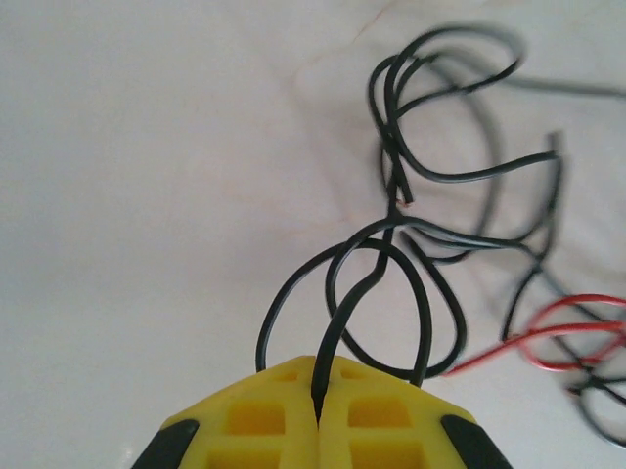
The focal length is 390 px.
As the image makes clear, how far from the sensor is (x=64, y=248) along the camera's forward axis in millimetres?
150

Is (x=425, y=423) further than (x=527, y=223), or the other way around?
(x=527, y=223)

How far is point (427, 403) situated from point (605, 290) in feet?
0.538

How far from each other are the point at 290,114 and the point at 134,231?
8.0 cm

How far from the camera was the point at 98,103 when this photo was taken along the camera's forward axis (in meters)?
0.154

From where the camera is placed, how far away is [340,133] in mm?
167

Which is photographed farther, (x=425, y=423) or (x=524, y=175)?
(x=524, y=175)

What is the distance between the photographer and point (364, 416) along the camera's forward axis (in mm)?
72

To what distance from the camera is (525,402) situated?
6.81 inches

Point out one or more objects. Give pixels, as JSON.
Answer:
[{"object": "black cable", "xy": [391, 245]}]

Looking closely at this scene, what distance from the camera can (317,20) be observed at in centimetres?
16.7

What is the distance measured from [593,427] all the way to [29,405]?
242 millimetres

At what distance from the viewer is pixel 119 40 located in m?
0.156

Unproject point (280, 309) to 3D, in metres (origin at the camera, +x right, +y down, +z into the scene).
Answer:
(-0.014, 0.031, 0.160)

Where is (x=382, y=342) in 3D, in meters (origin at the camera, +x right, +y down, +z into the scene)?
(0.030, 0.047, 0.165)

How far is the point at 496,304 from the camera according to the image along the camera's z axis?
0.173m

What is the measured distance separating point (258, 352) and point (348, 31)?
14.3 centimetres
